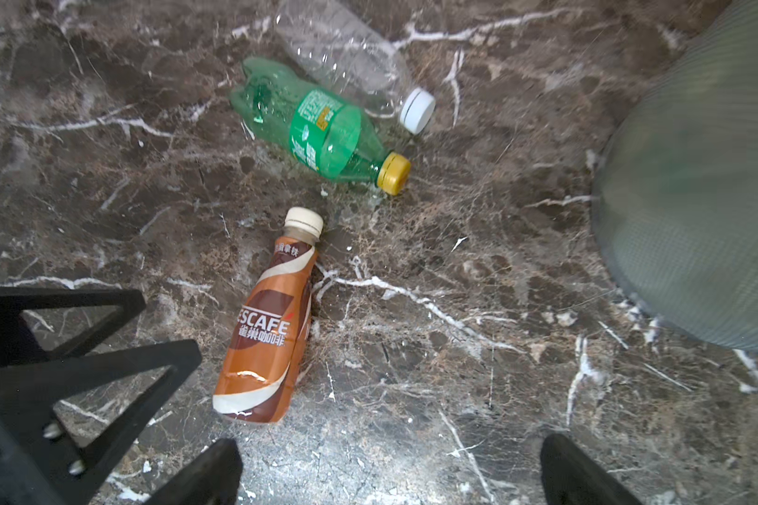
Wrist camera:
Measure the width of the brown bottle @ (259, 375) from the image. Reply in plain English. Roughly 2.1 in.
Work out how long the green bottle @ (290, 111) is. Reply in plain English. 6.1 in, roughly.
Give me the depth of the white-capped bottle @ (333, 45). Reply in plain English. I'd say 10.7 in.
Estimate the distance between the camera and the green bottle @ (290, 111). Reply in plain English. Looks like 9.8 in.
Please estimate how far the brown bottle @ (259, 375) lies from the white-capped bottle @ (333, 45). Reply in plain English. roughly 10.4 in
